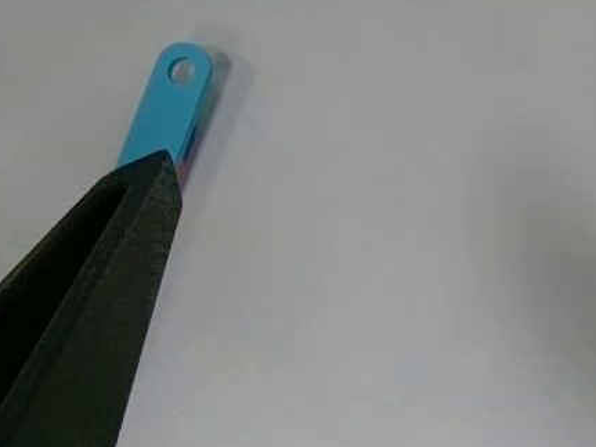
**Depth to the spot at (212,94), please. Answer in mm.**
roughly 319mm

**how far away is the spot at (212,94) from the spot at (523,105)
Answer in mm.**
roughly 107mm

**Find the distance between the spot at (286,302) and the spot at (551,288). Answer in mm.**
roughly 85mm

